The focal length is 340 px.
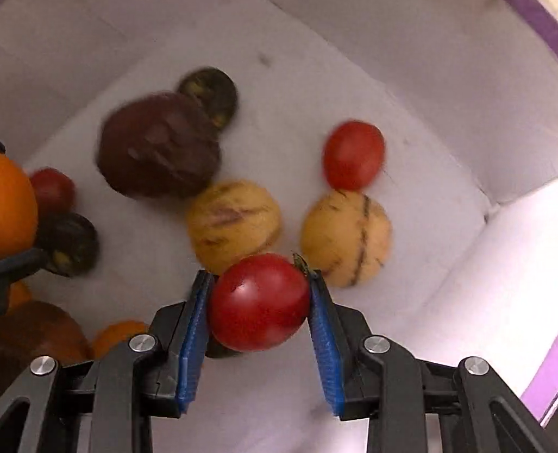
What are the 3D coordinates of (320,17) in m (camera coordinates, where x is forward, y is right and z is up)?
(0.195, 0.030, 0.142)

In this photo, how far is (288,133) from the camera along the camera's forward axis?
196mm

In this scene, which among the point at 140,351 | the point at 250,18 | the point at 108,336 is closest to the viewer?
the point at 140,351

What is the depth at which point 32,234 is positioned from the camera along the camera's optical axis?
4.11 inches

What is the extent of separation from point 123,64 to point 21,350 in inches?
7.57

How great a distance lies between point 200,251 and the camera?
5.68 inches

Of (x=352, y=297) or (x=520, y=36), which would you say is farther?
(x=352, y=297)

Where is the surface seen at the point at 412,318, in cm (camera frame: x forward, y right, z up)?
(17.6, 7.6, -5.4)

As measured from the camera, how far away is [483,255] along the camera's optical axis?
16.0 centimetres

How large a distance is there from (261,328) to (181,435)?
0.120 meters

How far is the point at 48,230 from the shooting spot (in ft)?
0.491

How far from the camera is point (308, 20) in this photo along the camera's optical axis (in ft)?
0.673

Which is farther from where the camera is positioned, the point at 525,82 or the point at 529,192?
the point at 529,192

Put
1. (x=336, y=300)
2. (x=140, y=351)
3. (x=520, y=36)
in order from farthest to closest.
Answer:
(x=336, y=300)
(x=520, y=36)
(x=140, y=351)

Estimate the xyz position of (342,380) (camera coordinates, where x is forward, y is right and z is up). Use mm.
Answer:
(74, 15, -37)

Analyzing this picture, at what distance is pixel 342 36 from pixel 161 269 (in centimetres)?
18.9

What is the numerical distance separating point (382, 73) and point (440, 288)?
0.140 m

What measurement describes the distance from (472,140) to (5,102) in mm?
288

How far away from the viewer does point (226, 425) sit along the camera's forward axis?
165 millimetres

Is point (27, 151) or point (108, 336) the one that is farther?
point (27, 151)

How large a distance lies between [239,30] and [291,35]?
38 millimetres

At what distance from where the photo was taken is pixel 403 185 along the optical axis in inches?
7.56

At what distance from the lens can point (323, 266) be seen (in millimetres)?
151
